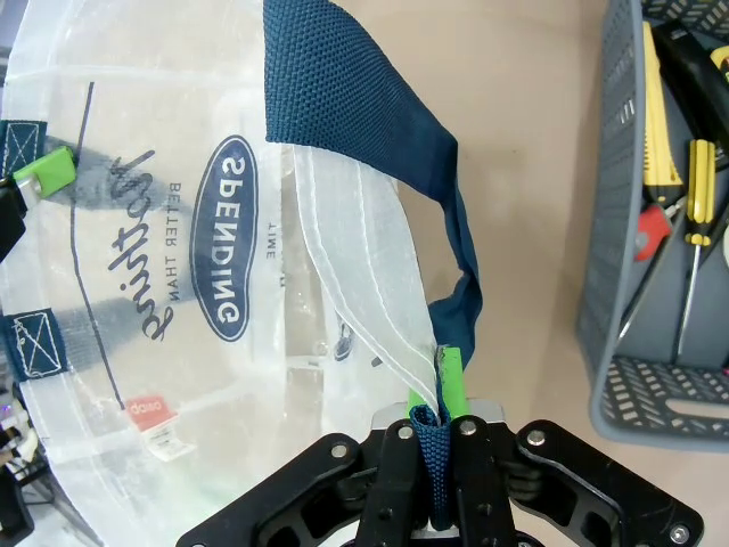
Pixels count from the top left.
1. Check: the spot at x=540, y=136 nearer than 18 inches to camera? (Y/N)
Y
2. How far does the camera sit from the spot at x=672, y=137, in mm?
~238 millimetres
